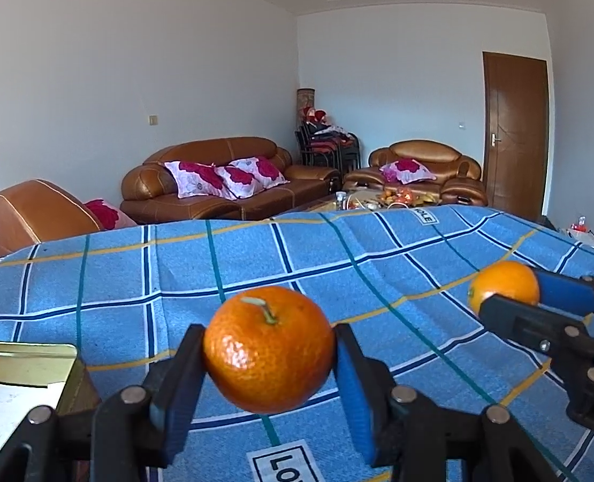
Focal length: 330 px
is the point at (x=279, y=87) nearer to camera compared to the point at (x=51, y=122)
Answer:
No
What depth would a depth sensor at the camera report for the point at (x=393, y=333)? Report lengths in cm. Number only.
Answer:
28
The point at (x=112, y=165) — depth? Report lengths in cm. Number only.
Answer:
230
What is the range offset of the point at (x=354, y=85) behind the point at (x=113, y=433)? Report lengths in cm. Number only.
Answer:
397
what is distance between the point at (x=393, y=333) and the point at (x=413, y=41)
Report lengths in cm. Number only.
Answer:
441
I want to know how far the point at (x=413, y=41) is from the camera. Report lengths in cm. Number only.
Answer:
348
